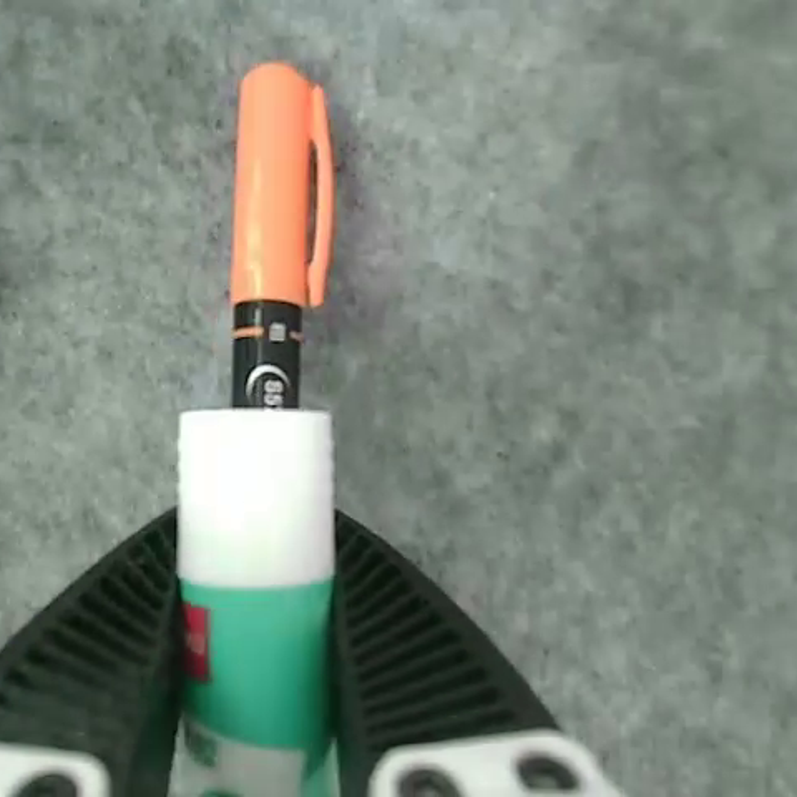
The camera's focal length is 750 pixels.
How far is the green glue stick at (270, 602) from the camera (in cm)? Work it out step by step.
Real size ≈ 2.1 cm
Endpoints: (183, 602), (329, 602)
Size in the image = 329 - 183 = 146 px
Distance from the camera = focal length × real size / size in the image = 750 × 2.1 / 146 = 10.8 cm
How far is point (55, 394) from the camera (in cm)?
14.0
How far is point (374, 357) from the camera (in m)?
0.142
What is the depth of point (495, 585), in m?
0.148
